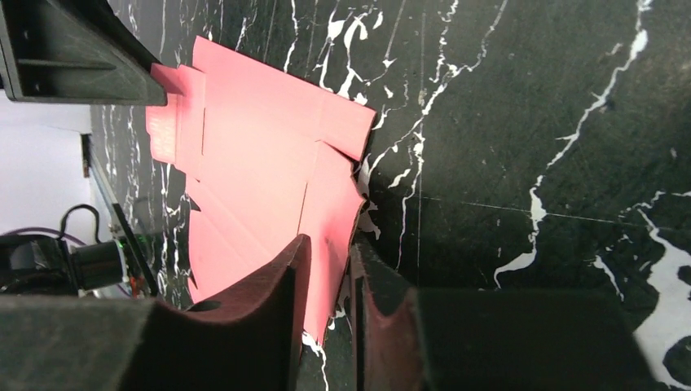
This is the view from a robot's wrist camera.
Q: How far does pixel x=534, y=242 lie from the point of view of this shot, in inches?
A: 4.0 inches
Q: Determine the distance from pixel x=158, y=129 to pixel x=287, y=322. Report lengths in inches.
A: 9.7 inches
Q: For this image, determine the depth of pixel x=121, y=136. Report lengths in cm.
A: 45.7 centimeters
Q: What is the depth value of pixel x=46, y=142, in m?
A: 0.615 meters
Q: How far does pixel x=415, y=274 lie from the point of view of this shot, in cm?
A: 13.4 centimeters
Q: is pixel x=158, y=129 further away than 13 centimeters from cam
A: yes
